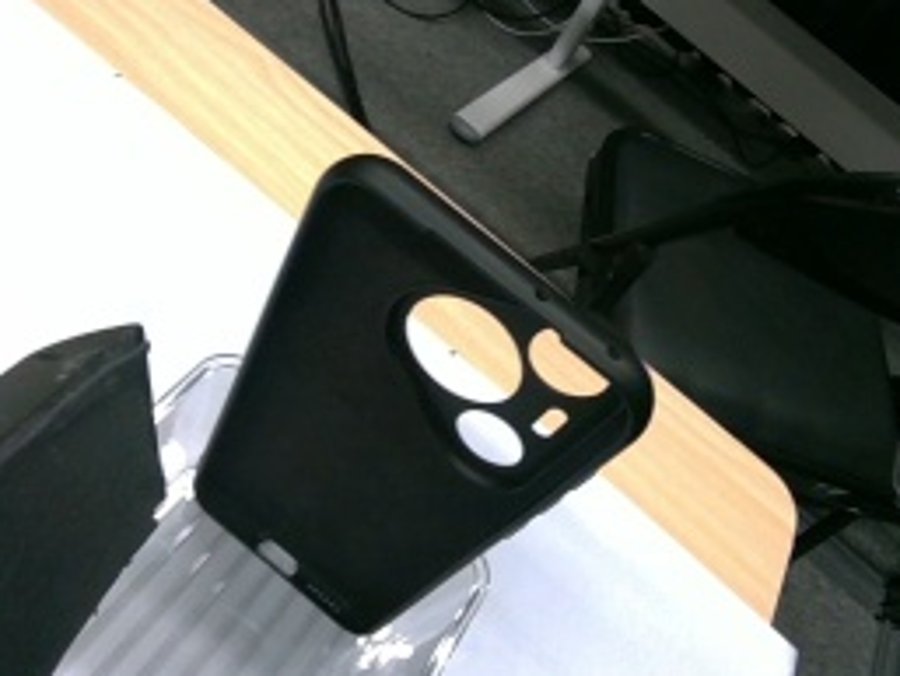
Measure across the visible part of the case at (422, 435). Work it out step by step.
Physical size ≈ 8.0 cm
Opposite edges: (263, 310), (527, 518)
Size in the image = √((527 − 263)² + (518 − 310)²) = 336 px
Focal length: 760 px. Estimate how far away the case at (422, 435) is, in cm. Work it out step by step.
Distance from the camera = focal length × physical size / size in the image = 760 × 8.0 / 336 = 18.1 cm
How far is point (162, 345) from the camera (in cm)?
29.0
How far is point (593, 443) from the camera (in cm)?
15.7
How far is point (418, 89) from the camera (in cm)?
148.9
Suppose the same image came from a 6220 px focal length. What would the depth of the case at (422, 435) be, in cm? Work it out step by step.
Distance from the camera = focal length × physical size / size in the image = 6220 × 8.0 / 336 = 148.1 cm
